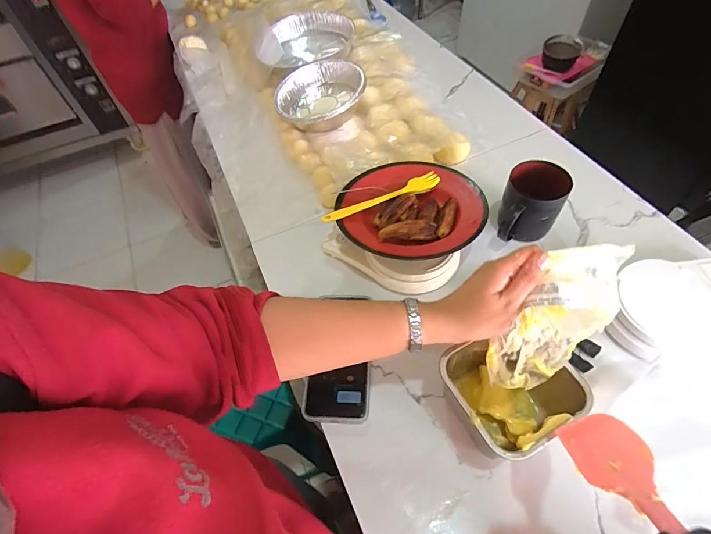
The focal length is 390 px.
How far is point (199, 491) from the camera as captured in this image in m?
0.205

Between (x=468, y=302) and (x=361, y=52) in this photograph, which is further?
(x=361, y=52)

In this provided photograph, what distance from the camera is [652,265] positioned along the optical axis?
0.506 metres

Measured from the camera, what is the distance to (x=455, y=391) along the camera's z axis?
1.270 feet

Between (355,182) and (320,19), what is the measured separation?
1.800 feet

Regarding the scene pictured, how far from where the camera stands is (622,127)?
1273 mm

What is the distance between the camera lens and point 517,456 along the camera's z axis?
34.8 centimetres

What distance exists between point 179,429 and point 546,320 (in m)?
0.289

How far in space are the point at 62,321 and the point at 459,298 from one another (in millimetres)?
298

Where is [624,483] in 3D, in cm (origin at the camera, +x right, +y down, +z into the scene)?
(18.3, 14.7, 26.4)

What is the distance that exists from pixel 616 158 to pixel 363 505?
4.651ft

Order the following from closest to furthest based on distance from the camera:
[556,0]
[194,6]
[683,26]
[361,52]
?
[361,52]
[683,26]
[194,6]
[556,0]

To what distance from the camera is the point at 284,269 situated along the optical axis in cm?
60.9

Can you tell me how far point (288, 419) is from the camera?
0.831m

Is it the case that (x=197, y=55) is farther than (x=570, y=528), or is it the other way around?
(x=197, y=55)

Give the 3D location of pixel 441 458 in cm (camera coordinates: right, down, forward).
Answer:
(9.7, 21.5, 43.6)

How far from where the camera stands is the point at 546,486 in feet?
1.363

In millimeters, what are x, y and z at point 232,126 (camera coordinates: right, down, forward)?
(-255, -292, 806)

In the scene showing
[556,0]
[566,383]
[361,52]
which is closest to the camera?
[566,383]

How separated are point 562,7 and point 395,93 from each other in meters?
1.387

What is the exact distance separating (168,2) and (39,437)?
152.0 centimetres

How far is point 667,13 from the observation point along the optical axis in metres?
1.039
